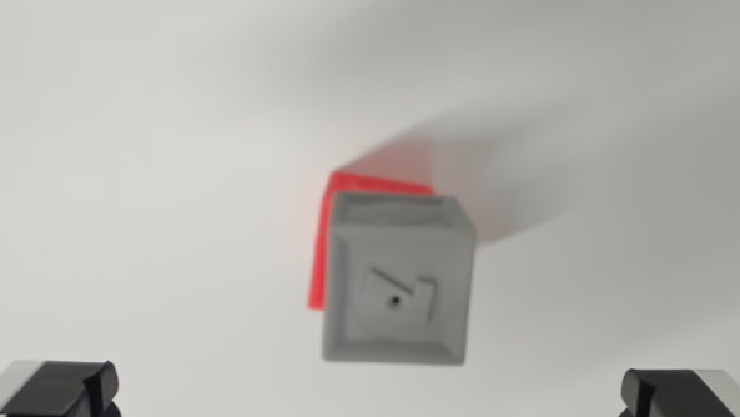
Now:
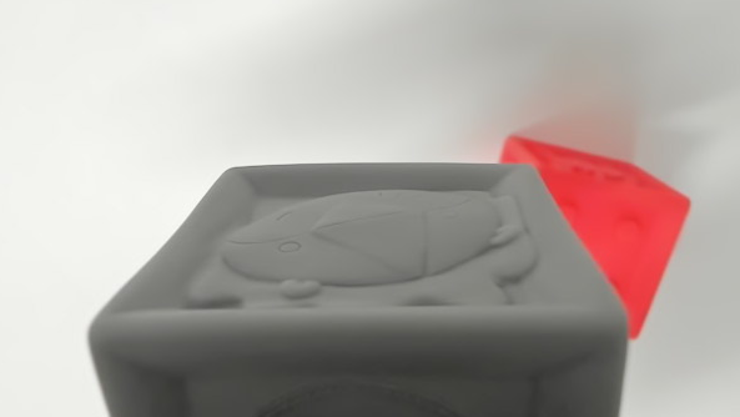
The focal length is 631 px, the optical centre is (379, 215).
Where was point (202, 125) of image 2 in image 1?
[89, 175]
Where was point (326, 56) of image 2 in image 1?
[180, 117]
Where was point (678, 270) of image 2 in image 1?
[480, 269]
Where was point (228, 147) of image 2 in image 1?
[112, 191]
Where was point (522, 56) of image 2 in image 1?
[333, 110]
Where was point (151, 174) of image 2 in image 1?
[53, 215]
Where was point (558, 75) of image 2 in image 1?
[364, 123]
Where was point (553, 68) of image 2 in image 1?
[359, 117]
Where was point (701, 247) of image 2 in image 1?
[496, 251]
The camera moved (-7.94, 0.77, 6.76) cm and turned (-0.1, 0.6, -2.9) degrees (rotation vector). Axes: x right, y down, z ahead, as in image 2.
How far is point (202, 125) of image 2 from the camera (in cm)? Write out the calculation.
Match in image 1: (89, 175)
Lens distortion: small
Corrected for the turn = (89, 175) rotated by (0.1, -0.6, 2.9) degrees = (83, 159)
Parallax in x = 83 - 202 = -119 px
Pixels from centre = 83 - 379 = -296 px
Depth = (focal length · move right - pixels from centre · move ahead) / parallax = (631 · (-7.94) - (-296) · 6.76) / (-119) = (-5010.14 - (-2000.96)) / (-119) = -3009.18 / (-119) = 25.3 cm
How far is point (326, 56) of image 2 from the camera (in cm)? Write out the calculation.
Match in image 1: (180, 117)
Lens distortion: small
Corrected for the turn = (180, 117) rotated by (0.1, -0.6, 2.9) degrees = (178, 105)
Parallax in x = 178 - 326 = -148 px
Pixels from centre = 178 - 379 = -201 px
Depth = (focal length · move right - pixels from centre · move ahead) / parallax = (631 · (-7.94) - (-201) · 6.76) / (-148) = (-5010.14 - (-1358.76)) / (-148) = -3651.38 / (-148) = 24.7 cm
